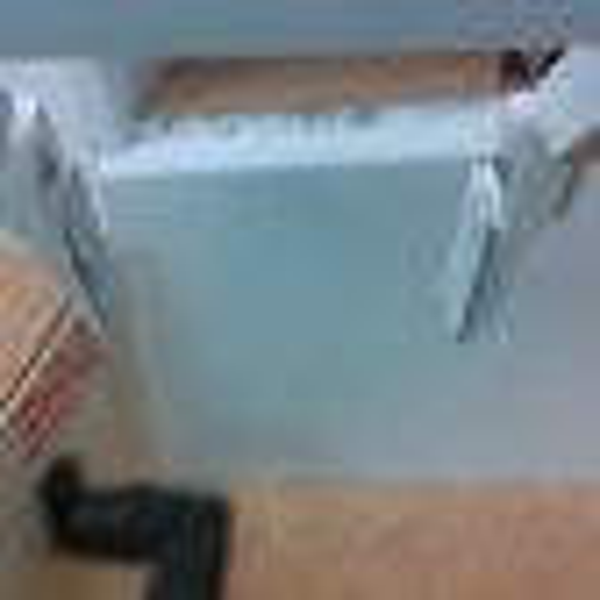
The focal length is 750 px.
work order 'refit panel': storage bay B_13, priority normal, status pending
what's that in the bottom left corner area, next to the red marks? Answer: a black, bent object, maybe a handle
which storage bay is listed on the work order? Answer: B_13
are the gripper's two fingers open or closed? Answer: open, spread wide apart
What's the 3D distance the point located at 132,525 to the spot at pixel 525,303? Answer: 248mm.
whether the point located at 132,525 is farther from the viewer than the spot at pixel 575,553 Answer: No.
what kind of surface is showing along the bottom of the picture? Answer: it's a light brown surface that looks like wood.
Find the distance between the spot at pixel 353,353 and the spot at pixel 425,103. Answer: 154mm.
